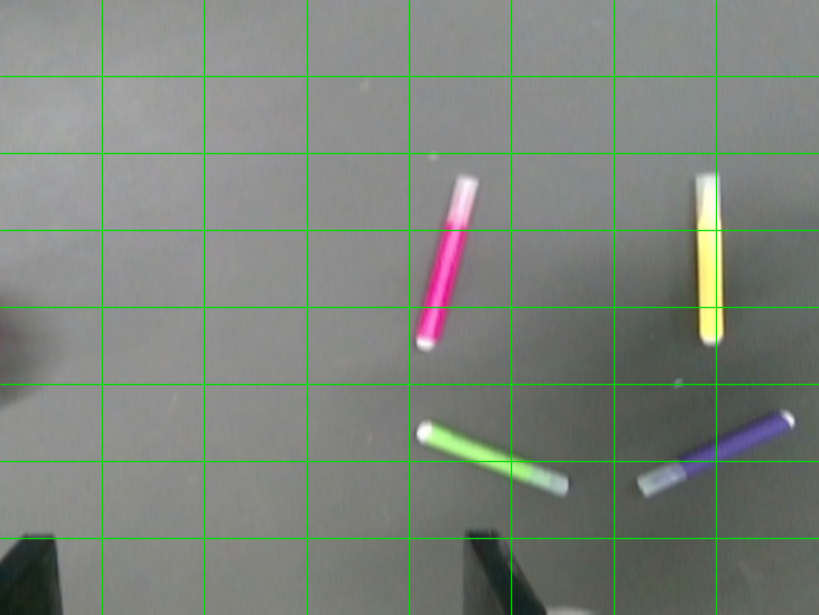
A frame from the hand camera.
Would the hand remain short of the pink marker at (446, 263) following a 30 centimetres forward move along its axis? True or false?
True

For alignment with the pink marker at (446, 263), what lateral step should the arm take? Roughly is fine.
11 centimetres to the right

